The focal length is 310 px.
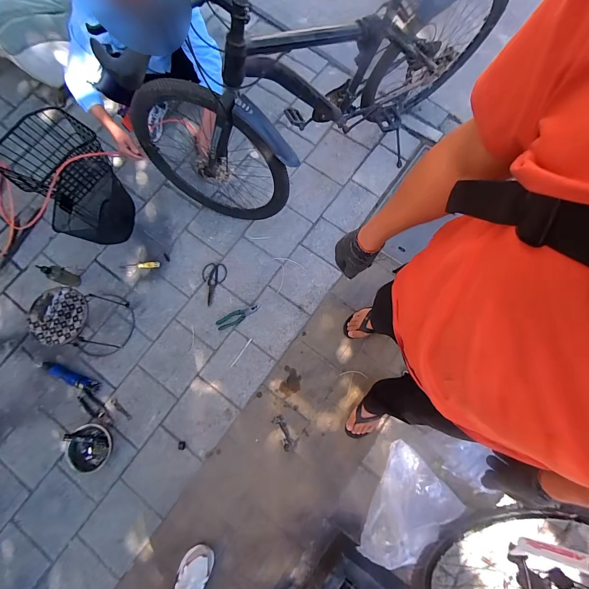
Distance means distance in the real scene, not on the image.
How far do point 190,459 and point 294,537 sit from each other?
1.680 feet

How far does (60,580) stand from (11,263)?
135.6 centimetres

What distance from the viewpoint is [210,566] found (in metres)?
1.158

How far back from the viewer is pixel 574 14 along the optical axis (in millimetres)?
182

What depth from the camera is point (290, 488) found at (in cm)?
123.7

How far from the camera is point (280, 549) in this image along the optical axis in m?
1.203

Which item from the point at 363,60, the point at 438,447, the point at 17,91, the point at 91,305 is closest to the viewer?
the point at 363,60

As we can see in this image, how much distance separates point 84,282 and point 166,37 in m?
1.048

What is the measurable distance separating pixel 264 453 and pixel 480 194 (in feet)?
4.175

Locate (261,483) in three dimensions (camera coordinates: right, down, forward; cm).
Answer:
(-13.3, 76.3, 124.6)

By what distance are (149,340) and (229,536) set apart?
0.854 meters

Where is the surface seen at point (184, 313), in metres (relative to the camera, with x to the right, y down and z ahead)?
(-0.502, 0.085, 1.406)

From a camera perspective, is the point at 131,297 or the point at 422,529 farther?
the point at 131,297

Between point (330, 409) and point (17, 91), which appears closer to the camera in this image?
point (330, 409)

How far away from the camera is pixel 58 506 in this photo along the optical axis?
4.085 feet

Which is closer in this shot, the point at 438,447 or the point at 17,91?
the point at 438,447

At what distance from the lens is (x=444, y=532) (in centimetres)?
111.8

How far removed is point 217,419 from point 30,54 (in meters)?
1.833

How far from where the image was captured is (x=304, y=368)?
1330 mm

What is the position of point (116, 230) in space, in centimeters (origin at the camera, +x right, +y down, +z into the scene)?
(-84.9, -30.7, 147.1)

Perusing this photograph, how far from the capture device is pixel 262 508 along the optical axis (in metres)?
1.220

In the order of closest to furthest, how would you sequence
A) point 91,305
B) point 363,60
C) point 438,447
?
point 363,60, point 438,447, point 91,305

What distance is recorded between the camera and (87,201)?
1.495 meters
